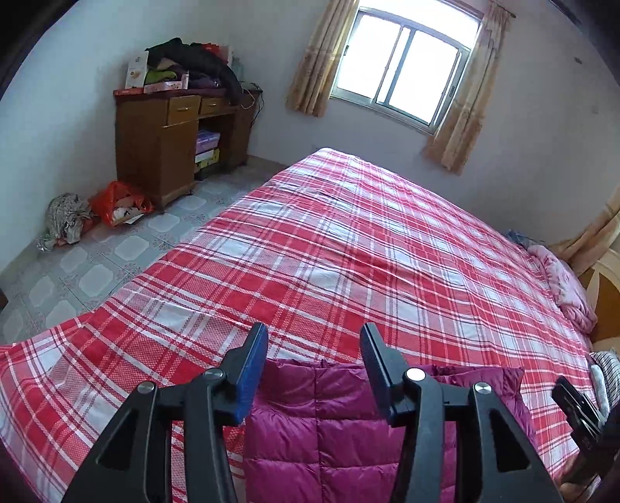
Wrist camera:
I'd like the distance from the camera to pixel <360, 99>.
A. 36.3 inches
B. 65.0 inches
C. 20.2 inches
B. 65.0 inches

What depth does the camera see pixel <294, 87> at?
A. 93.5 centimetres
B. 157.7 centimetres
B. 157.7 centimetres

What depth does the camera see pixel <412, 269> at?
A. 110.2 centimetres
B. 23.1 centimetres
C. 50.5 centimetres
C. 50.5 centimetres

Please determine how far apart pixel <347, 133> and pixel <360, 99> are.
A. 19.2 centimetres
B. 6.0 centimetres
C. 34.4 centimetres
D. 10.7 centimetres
C. 34.4 centimetres

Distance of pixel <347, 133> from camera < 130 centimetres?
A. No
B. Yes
A. No

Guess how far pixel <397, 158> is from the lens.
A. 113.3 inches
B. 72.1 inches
B. 72.1 inches

